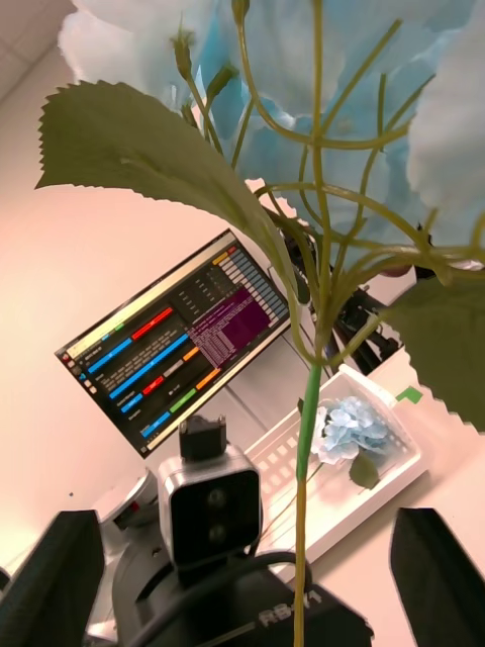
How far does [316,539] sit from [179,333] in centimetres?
163.8

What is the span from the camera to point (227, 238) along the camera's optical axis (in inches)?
88.89

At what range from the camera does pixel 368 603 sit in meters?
0.451

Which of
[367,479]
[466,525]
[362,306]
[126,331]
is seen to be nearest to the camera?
[466,525]

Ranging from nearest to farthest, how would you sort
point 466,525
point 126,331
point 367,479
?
1. point 466,525
2. point 367,479
3. point 126,331

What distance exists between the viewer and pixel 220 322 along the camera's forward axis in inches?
84.72

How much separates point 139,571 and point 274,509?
58.2 cm

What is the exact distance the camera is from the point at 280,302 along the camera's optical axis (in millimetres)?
2252

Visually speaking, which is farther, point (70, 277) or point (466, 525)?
point (70, 277)

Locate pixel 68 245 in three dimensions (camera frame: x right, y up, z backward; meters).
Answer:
(-1.029, 0.485, -2.408)

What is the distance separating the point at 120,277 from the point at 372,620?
7.337ft

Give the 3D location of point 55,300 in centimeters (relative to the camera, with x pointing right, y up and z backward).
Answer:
(-112.3, 14.9, -243.9)

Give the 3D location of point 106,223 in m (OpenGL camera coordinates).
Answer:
(-0.788, 0.609, -2.388)

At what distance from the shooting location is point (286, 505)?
28.51 inches

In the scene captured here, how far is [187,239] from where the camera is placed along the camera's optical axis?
2.367 metres

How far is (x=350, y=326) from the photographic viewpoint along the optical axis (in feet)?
3.334

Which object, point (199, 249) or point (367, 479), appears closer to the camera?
point (367, 479)

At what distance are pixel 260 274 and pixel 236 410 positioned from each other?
825 mm

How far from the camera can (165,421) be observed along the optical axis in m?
2.022

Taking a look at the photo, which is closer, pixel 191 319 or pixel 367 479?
pixel 367 479

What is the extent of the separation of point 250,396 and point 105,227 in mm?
1339

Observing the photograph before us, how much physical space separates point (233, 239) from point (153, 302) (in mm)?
586

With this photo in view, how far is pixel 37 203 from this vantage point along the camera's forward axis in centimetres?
240.5
